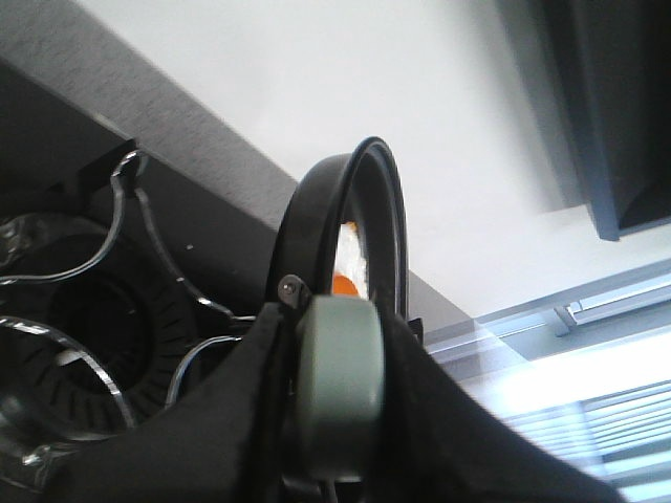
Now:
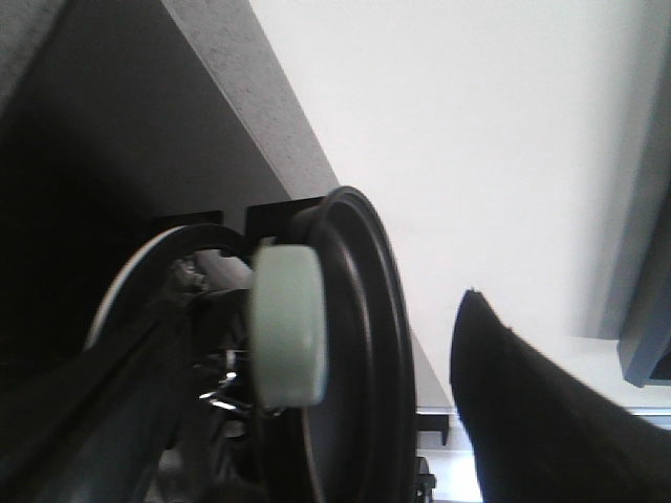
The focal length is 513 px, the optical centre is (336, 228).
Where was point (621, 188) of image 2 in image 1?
[495, 50]
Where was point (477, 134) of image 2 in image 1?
[329, 43]
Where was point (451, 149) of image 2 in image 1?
[315, 65]
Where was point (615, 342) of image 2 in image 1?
[584, 205]
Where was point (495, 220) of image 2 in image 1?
[398, 122]
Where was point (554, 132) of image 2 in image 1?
[398, 17]
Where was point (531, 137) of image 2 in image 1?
[380, 29]
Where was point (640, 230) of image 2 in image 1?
[539, 86]
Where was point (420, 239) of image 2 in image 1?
hidden
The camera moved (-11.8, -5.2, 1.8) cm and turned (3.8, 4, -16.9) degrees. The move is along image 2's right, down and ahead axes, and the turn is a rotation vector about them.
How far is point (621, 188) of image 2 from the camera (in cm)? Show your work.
In image 1: (495, 50)
Lens distortion: small
Without the rotation = (495, 50) rotated by (-3.8, -4, 16.9) degrees = (493, 136)
Shift in x = 493 - 621 = -128 px
Pixels from centre = 493 - 336 = 157 px
Depth = (focal length * move right - pixels from centre * move ahead) / shift = (513 * (-11.8) - 157 * 1.8) / (-128) = (-6053.4 - 282.6) / (-128) = -6336 / (-128) = 49.5 cm
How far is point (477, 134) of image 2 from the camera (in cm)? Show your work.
In image 1: (329, 43)
Lens distortion: small
Without the rotation = (329, 43) rotated by (-3.8, -4, 16.9) degrees = (342, 81)
Shift in x = 342 - 477 = -135 px
Pixels from centre = 342 - 336 = 6 px
Depth = (focal length * move right - pixels from centre * move ahead) / shift = (513 * (-11.8) - 6 * 1.8) / (-135) = (-6053.4 - 10.8) / (-135) = -6064.2 / (-135) = 44.9 cm
